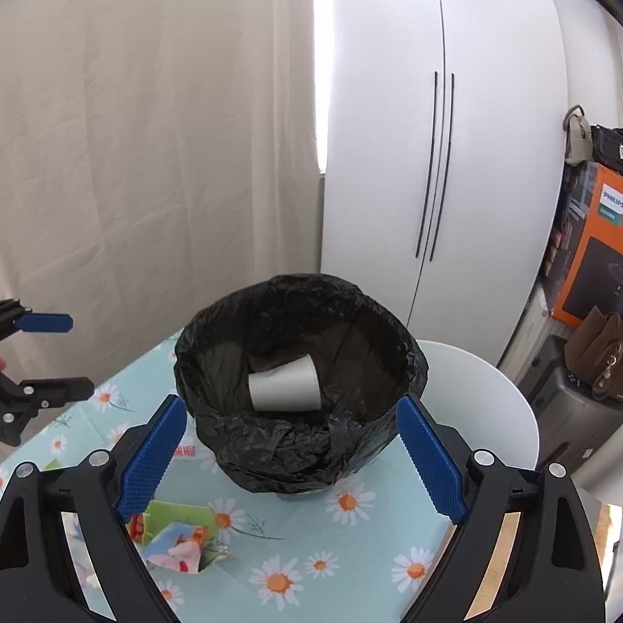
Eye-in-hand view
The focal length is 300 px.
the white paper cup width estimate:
92 mm.
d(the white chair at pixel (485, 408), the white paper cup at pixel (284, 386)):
329 mm.
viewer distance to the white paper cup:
385 mm.
